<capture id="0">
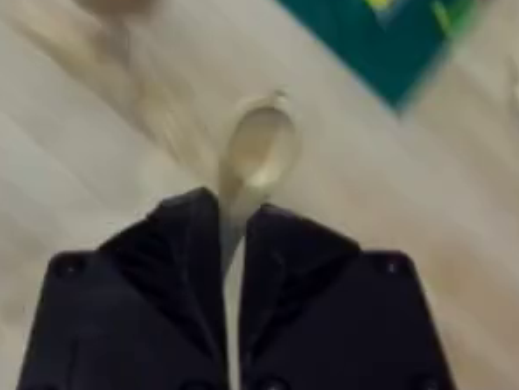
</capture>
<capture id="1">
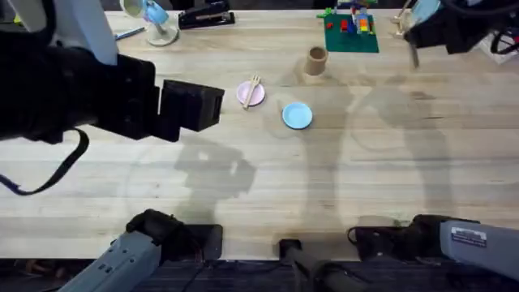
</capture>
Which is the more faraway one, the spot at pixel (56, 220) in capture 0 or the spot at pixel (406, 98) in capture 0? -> The farther one is the spot at pixel (406, 98) in capture 0.
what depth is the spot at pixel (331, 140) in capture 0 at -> It's roughly 43.3 cm from the lens.
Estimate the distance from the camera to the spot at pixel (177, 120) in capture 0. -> I'd estimate 40.8 cm.
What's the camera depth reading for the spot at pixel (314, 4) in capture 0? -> Maybe 43.1 cm.
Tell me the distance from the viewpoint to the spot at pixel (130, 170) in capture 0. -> 39.9 cm.
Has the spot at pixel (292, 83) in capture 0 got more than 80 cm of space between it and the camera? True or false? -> false
